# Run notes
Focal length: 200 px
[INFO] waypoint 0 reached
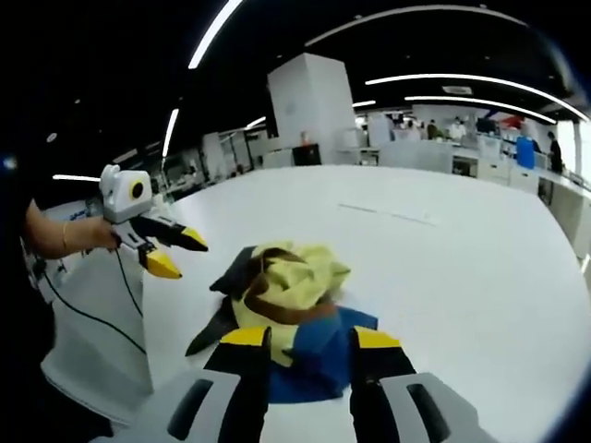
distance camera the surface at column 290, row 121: 9.3 feet
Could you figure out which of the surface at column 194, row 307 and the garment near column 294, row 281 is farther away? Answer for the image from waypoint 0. the surface at column 194, row 307
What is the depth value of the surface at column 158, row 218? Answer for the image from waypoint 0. 0.7 feet
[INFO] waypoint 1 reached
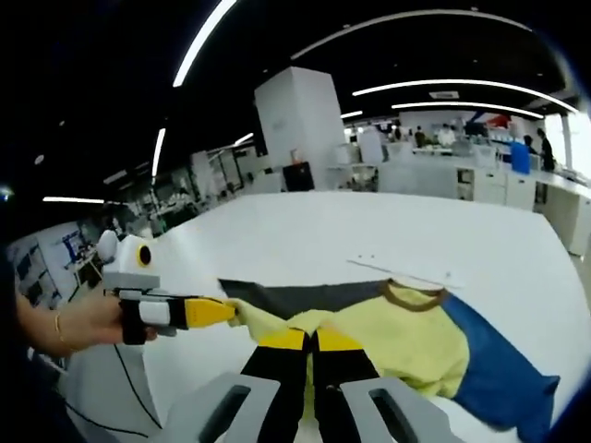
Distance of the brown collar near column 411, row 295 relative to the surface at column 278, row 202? 3.5 feet
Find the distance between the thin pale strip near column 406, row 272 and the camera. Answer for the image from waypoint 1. 1.3 feet
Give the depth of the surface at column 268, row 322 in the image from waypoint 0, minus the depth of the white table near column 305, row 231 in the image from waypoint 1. -1.8 feet
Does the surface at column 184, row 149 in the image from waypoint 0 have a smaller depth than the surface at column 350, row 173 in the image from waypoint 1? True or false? false
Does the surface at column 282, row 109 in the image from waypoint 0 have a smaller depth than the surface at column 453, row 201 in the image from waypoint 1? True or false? false
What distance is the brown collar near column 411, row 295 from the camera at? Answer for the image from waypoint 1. 1.1 feet
